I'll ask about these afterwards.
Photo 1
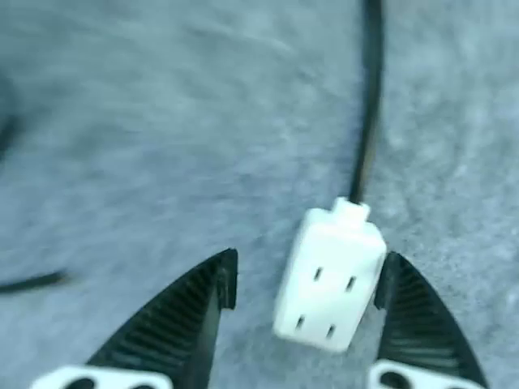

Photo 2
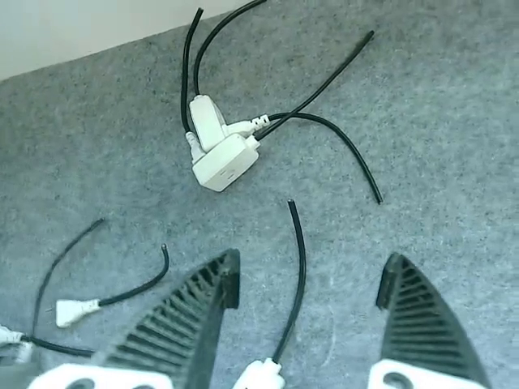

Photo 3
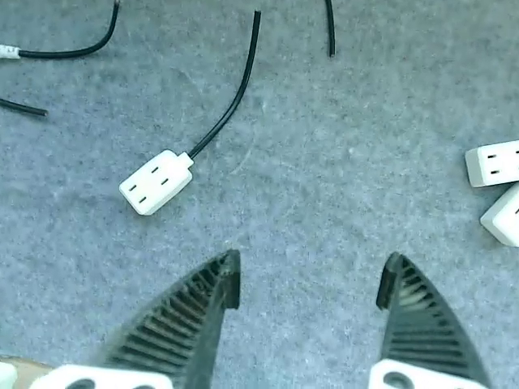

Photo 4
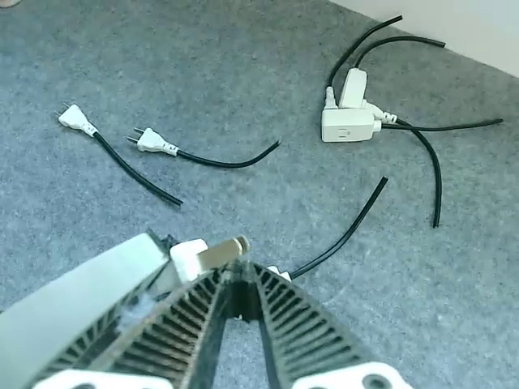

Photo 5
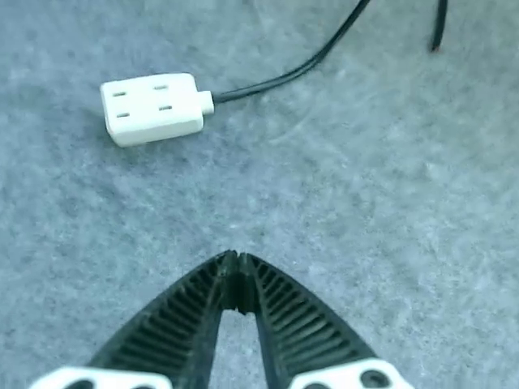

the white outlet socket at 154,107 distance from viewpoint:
7.6 inches
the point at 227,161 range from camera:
8.3 inches
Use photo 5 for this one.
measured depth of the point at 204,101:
8.0 inches
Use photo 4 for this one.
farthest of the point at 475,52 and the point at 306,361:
the point at 475,52
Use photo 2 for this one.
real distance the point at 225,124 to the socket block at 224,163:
1.5 inches
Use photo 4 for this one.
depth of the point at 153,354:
3.3 inches
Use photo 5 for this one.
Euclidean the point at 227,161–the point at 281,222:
1.8 inches
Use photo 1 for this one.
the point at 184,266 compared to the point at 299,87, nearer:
the point at 299,87
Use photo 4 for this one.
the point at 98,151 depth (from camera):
14.8 inches
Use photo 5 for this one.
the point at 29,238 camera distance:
7.6 inches
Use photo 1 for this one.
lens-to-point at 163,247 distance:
6.1 inches
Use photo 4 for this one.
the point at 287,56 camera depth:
16.2 inches
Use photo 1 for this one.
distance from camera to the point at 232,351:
6.9 inches
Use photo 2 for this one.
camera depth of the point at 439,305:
3.8 inches
